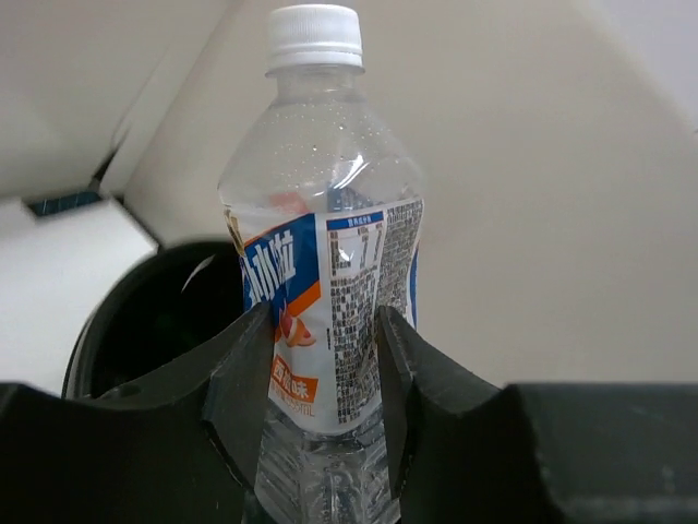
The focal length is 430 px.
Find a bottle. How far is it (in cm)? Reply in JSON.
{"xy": [321, 190], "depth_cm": 11.4}
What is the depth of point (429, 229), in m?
0.537
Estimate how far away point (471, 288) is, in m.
0.545
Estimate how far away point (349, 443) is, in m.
0.150
